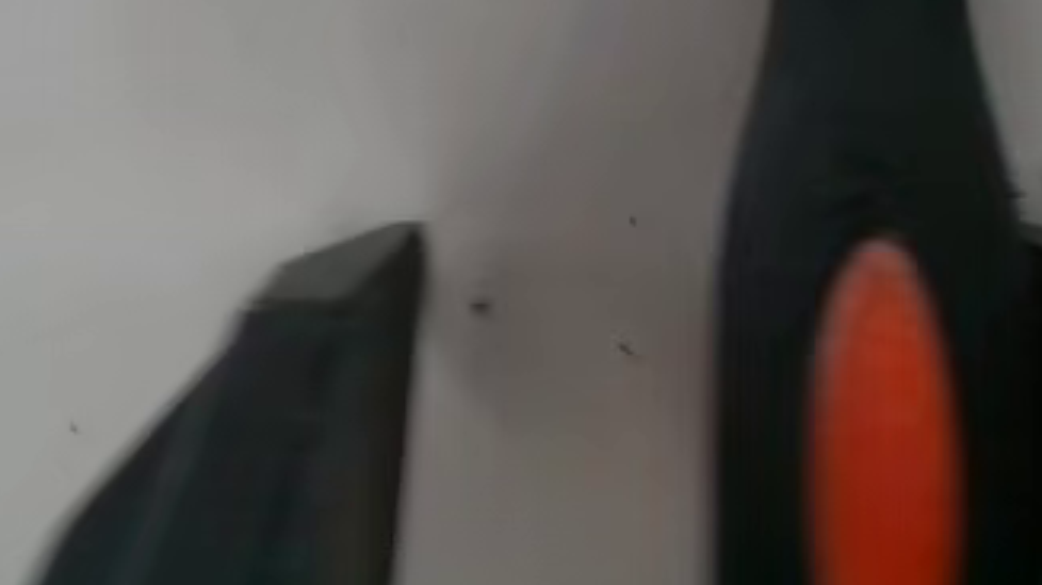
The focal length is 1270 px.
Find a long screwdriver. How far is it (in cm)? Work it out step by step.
Pixel: (877, 474)
Opposite edges: (733, 182), (1005, 182)
Size in pixels = 1005 - 733 = 272 px
Real size ≈ 1.9 cm
Depth = focal length × real size / size in pixels = 1270 × 1.9 / 272 = 8.9 cm
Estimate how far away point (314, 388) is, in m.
0.075
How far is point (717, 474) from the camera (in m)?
0.090
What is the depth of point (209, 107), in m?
0.104
